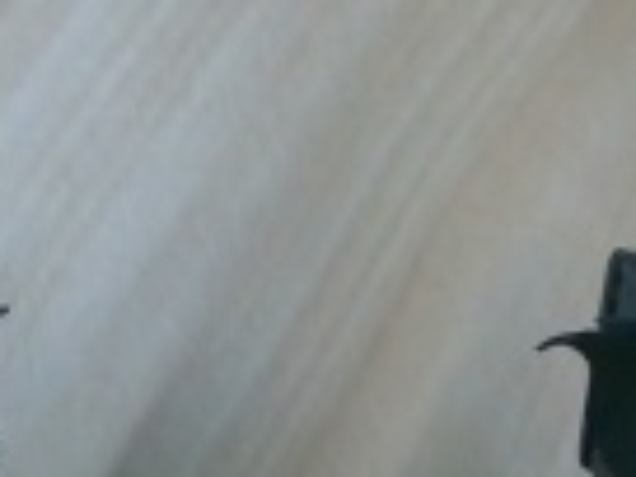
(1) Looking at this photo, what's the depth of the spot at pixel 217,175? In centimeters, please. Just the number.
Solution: 14.0
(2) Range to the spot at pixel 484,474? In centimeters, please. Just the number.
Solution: 12.2
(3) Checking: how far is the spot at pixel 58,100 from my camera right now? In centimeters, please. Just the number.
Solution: 14.5
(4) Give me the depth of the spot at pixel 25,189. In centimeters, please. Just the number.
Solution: 13.8
